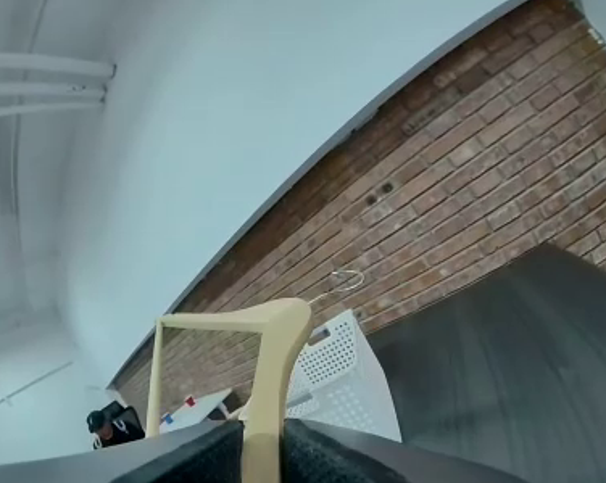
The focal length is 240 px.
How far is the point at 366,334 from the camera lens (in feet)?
3.24

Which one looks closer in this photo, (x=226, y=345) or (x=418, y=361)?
(x=418, y=361)

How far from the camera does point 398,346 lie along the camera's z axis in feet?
2.41

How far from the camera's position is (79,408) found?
2148 millimetres

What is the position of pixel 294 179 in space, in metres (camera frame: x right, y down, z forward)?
(-0.030, -0.228, 0.914)

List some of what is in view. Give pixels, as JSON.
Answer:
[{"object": "wooden hanger", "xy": [265, 377]}]

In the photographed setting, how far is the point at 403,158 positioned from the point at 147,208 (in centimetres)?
126.0

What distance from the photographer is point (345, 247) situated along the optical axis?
977mm

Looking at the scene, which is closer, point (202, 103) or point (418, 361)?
point (418, 361)

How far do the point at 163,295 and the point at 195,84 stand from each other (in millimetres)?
1152

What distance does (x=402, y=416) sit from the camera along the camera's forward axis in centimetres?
43.6

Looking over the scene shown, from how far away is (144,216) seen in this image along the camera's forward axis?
124.5cm

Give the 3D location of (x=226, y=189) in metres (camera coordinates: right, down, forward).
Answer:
(-0.309, -0.224, 0.990)

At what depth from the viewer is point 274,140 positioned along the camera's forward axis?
87.3 cm

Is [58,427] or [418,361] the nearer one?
[418,361]

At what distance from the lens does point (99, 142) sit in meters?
1.33

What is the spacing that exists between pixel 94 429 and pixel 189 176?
227.2cm

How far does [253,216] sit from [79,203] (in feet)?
5.85
